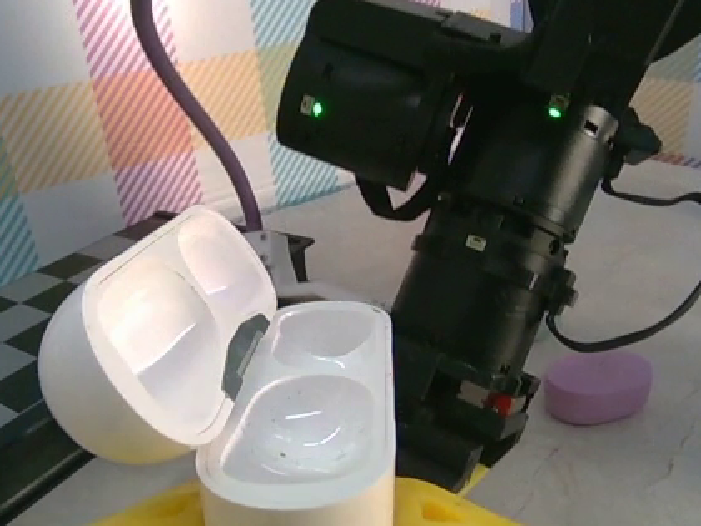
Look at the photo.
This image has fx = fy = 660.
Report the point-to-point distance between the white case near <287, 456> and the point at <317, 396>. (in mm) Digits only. 12
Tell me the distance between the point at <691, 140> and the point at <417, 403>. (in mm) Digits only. 730
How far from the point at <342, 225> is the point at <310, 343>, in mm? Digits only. 566
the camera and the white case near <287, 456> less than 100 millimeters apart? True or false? True.
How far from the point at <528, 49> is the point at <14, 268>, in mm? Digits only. 526
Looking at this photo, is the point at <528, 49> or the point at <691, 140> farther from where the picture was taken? point at <691, 140>
